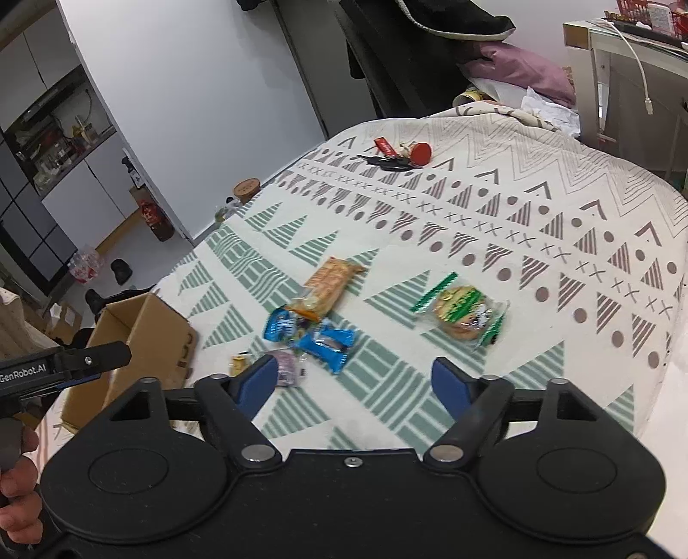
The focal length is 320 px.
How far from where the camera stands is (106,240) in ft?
6.467

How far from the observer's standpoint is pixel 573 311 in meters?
0.250

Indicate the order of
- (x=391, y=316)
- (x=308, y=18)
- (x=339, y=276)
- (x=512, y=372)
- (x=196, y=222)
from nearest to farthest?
(x=512, y=372)
(x=391, y=316)
(x=339, y=276)
(x=308, y=18)
(x=196, y=222)

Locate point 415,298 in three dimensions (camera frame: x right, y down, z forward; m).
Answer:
(0.064, 0.016, 0.326)

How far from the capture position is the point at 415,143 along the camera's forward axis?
533 millimetres

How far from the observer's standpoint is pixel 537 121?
0.429 m

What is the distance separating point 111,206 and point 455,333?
265.1 cm

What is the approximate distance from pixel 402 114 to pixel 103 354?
0.738 m

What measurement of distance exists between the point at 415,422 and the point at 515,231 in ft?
0.796

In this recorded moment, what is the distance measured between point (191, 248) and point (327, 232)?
51.74 inches

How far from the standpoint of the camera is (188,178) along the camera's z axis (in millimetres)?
1278

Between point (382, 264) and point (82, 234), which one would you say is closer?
point (382, 264)

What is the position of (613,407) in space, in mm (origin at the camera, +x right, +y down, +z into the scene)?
(215, 103, 184)

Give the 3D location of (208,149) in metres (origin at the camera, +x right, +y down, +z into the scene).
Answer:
(-0.664, -0.611, 1.282)

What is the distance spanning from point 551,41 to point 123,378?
1119 mm

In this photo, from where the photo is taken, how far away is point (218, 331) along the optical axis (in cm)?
39.7

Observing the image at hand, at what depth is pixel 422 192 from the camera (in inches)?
17.44

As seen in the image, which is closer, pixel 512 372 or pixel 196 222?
pixel 512 372

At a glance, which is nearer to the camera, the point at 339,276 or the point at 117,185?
the point at 339,276

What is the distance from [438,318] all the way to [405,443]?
11.4cm

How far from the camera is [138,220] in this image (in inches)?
82.26

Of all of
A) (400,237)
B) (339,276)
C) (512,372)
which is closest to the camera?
(512,372)

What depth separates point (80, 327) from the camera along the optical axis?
1.410 metres
